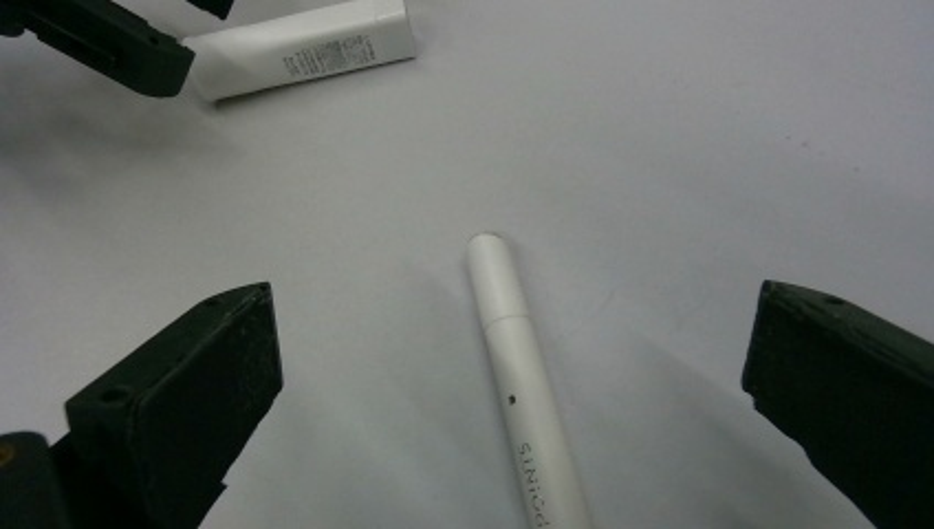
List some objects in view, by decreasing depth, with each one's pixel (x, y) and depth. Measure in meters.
- white tube: [355, 34], 0.183 m
- white tube: [549, 483], 0.099 m

